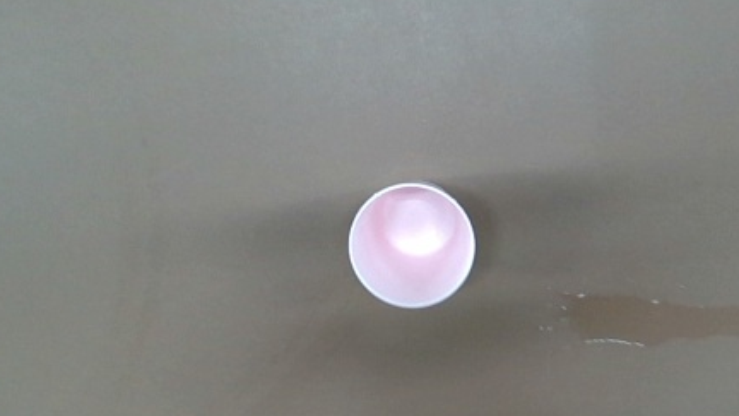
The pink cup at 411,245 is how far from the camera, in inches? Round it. The depth is 18 in.
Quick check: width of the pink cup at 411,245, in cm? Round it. Something like 9 cm.
